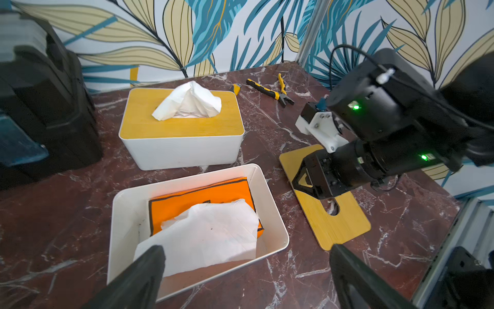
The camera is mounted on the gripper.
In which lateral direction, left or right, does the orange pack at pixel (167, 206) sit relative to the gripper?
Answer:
Pretty sure it's left.
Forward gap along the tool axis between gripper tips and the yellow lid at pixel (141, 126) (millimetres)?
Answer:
222 millimetres in the pointing direction.
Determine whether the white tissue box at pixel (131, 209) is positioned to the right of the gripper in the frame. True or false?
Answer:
False.
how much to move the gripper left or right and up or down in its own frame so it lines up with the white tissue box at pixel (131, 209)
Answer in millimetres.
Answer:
To center the white tissue box at pixel (131, 209) on the tool axis, the gripper moves 162 millimetres left and 87 millimetres down.
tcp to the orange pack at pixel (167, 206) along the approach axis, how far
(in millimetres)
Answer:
The orange pack at pixel (167, 206) is 126 millimetres ahead.
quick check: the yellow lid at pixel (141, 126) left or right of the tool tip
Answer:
Looks like left.
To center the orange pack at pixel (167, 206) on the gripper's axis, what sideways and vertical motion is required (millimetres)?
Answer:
The in-plane displacement from the gripper axis to the orange pack at pixel (167, 206) amounts to 113 millimetres left and 86 millimetres down.
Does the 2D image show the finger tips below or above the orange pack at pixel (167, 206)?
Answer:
The finger tips appear below the orange pack at pixel (167, 206) in the 2D image.
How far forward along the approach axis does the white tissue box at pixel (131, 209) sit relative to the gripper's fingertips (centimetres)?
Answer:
12.2 centimetres or so.
